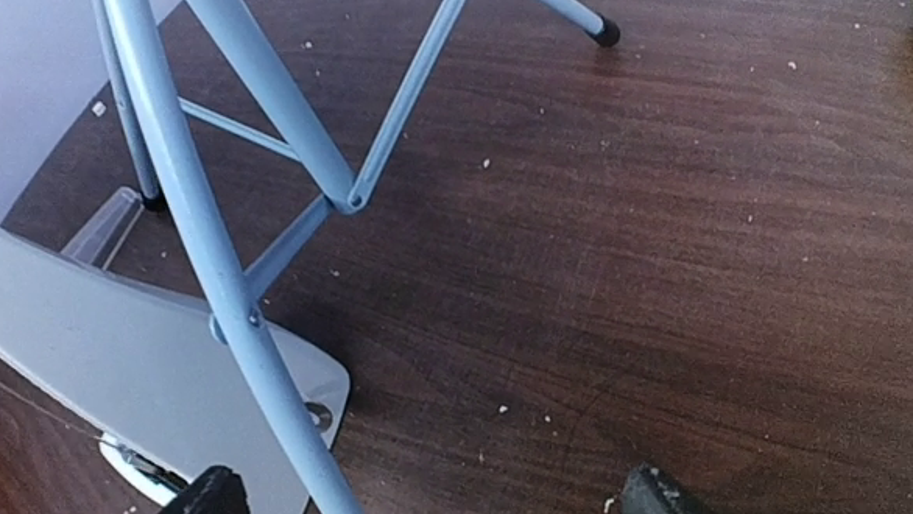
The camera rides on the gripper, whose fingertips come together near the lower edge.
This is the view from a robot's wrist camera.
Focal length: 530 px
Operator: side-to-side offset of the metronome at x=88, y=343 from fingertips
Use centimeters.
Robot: left: 11.2
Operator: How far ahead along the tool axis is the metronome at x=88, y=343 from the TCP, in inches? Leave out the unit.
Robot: 2.1
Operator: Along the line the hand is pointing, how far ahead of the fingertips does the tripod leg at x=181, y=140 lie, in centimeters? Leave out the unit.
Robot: 6.9
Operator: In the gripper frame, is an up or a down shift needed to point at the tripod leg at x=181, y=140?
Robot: up
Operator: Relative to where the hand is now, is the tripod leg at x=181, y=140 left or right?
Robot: left
